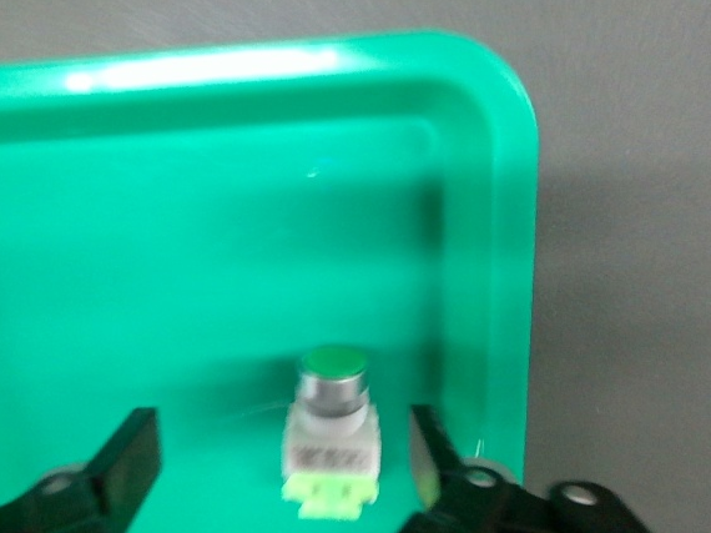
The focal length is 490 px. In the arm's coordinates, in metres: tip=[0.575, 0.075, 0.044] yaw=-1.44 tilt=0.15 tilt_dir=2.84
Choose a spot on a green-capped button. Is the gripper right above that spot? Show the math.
Green-capped button: pixel (334, 437)
Where the gripper would land: (294, 399)
Offset right in the image ≈ 0.016 m
Offset up in the image ≈ -0.011 m
Image right, in the arm's axes = (cos(yaw), sin(yaw)) = (cos(-1.44), sin(-1.44)) = (0.130, -0.991)
Image up, in the arm's axes = (-sin(yaw), cos(yaw)) = (0.991, 0.130)
Move = offset right * image right + offset up * image up = 0.016 * (0.130, -0.991) + (-0.011) * (0.991, 0.130) = (-0.009, -0.017) m
Target = tip + move = (0.575, 0.075) + (-0.009, -0.017) = (0.566, 0.058) m
Length of the move = sqrt((-0.009)^2 + (-0.017)^2) = 0.019 m
Lined up (within 0.02 m)? 0.019 < 0.02, so yes
